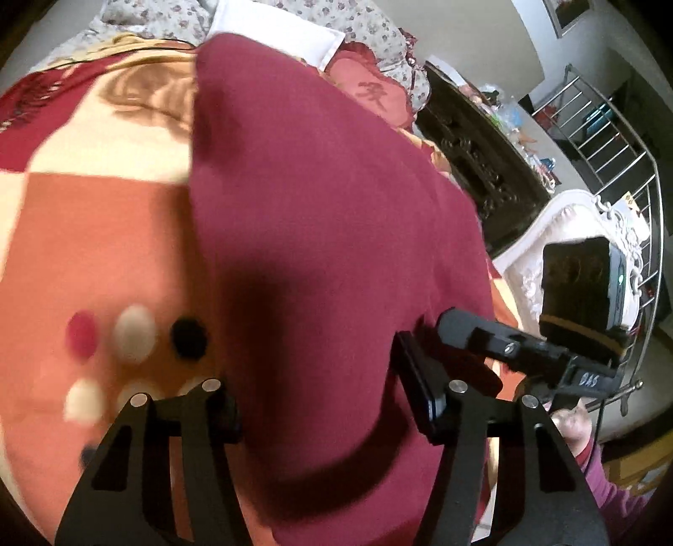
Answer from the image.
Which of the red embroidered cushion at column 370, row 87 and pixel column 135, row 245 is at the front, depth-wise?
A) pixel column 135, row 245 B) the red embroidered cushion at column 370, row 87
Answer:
A)
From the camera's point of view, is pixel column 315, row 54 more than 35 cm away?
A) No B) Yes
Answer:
B)
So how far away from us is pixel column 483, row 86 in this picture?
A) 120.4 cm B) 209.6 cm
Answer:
A)
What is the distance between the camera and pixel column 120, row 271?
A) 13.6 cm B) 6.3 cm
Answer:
A)
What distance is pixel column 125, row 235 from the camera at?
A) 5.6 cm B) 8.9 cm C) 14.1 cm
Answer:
C)
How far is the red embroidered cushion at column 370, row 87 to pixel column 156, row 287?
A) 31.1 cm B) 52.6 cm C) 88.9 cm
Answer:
C)
